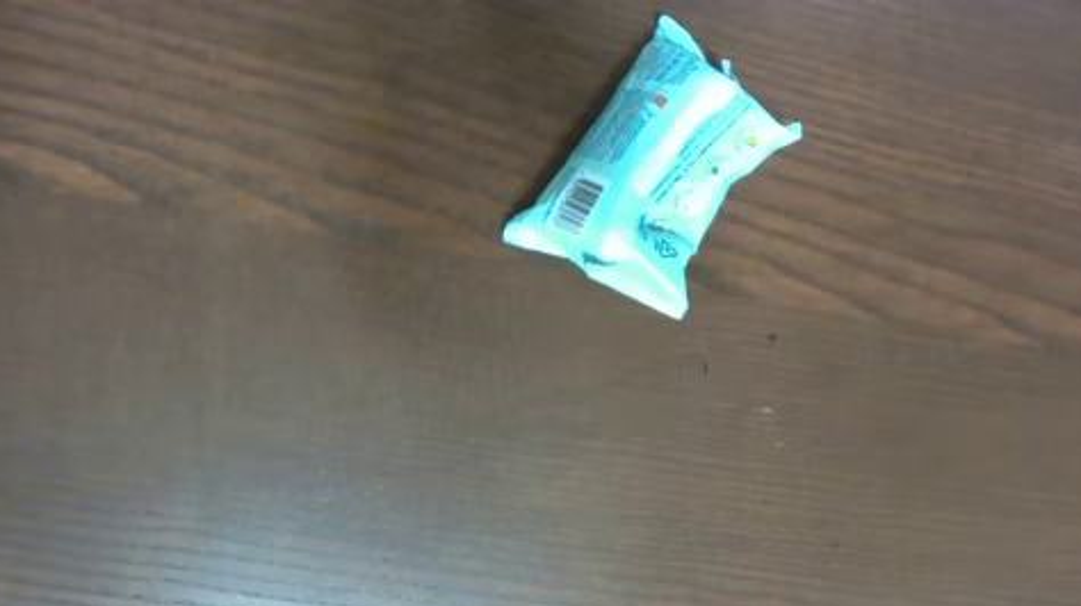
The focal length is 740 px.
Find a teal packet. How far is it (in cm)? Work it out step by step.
Pixel: (683, 135)
Edges: (590, 276), (736, 80)
Span in pixels = √((736 − 590)² + (276 − 80)²) = 244 px
Physical span ≈ 10.6 cm
Distance = focal length × physical span / span in pixels = 740 × 10.6 / 244 = 32.1 cm
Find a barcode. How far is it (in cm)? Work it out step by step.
Pixel: (578, 203)
Edges: (564, 230), (591, 180)
Span in pixels = √((591 − 564)² + (230 − 180)²) = 57 px
Physical span ≈ 2.3 cm
Distance = focal length × physical span / span in pixels = 740 × 2.3 / 57 = 29.9 cm
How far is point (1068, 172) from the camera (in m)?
0.401
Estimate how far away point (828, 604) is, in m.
0.368
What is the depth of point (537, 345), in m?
0.338
